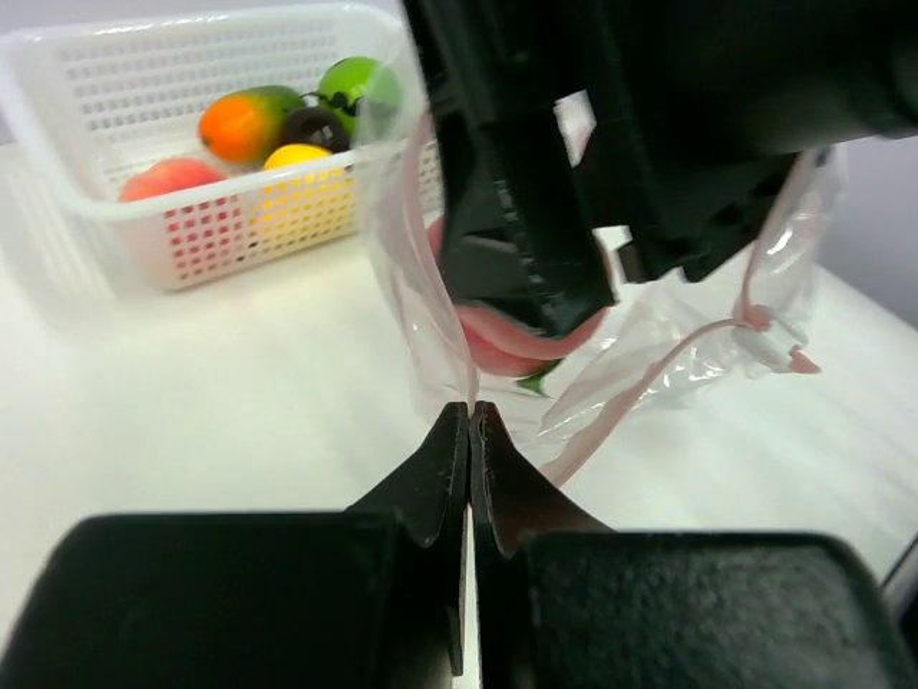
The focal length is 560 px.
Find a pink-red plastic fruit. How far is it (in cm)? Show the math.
Position in the image: (169, 175)
Endpoints: (124, 186), (210, 166)
Size in pixels = √((210 - 124)² + (186 - 166)²) = 88 px
Physical size ≈ 5.8 cm
Depth = focal length × physical size / size in pixels = 560 × 5.8 / 88 = 36.9 cm
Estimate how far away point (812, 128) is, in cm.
10.0
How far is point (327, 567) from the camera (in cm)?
3.2
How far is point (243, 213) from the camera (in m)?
0.378
